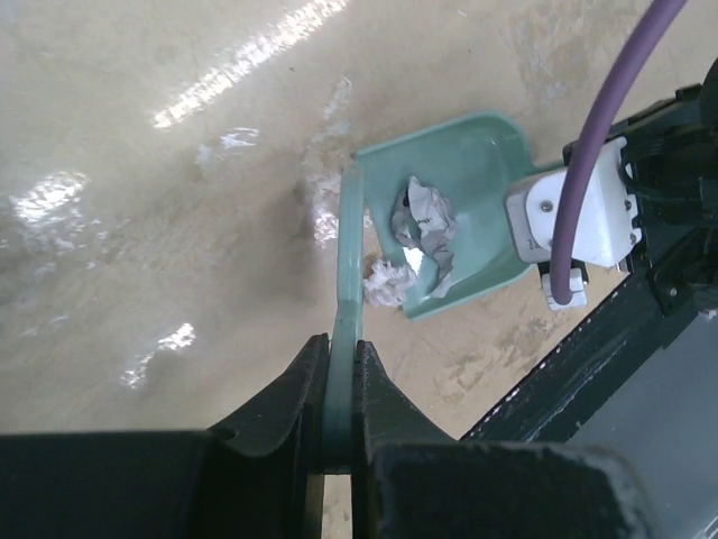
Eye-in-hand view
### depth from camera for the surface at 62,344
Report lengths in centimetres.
27.6 centimetres

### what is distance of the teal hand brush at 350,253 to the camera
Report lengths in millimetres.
169 millimetres

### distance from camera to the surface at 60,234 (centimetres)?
26.1 centimetres

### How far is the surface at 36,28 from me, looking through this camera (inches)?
9.2 inches

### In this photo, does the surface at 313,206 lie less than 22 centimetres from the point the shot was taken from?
no

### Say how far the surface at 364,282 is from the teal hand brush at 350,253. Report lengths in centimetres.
17.9 centimetres

